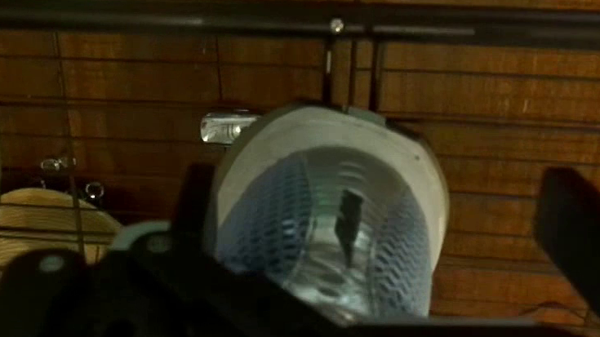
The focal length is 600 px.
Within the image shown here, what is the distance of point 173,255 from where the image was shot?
11.1cm

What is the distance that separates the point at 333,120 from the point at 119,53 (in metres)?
0.398

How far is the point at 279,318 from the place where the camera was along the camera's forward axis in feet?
0.292

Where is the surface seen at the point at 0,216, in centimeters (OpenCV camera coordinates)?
(-29.9, 4.8, 58.4)

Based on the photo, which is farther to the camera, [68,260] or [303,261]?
[303,261]

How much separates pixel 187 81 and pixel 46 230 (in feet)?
0.661

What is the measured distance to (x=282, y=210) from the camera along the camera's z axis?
17.1 cm

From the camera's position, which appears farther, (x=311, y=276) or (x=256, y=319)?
(x=311, y=276)

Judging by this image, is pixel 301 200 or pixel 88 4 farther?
pixel 88 4

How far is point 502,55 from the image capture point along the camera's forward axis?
528 millimetres

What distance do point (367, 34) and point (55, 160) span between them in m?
0.475

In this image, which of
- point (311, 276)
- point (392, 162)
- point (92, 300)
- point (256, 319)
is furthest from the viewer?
point (392, 162)

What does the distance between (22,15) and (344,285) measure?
0.154m

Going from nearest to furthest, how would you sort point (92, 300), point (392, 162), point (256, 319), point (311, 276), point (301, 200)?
point (256, 319)
point (92, 300)
point (311, 276)
point (301, 200)
point (392, 162)

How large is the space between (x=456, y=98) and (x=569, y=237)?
1.359 feet

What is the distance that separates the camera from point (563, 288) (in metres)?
0.639

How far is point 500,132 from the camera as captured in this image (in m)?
0.561

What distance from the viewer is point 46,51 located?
0.550 metres

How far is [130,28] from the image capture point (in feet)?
0.698

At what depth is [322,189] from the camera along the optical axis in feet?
0.576

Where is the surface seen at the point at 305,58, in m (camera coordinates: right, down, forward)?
(0.005, -0.100, 0.538)

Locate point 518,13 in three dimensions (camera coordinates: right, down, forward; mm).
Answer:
(74, -53, 206)

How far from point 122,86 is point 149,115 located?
0.124 feet
